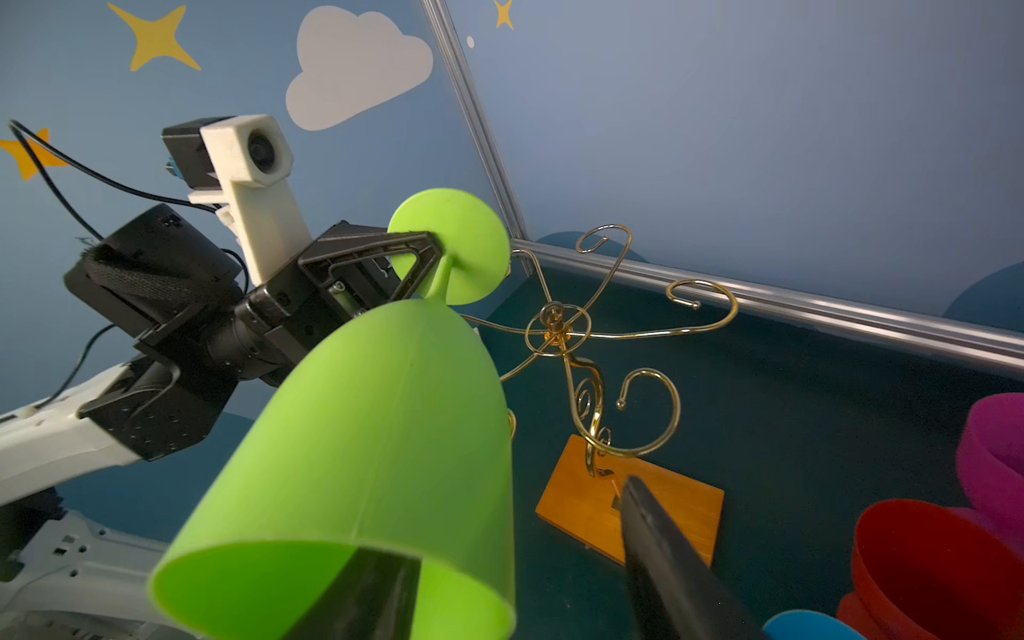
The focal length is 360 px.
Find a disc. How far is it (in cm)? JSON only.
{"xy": [453, 214], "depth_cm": 21.0}
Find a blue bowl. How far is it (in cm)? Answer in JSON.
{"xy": [808, 621], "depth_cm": 24.0}
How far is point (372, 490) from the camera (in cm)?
6.7
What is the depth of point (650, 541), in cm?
7.6
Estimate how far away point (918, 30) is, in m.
0.346
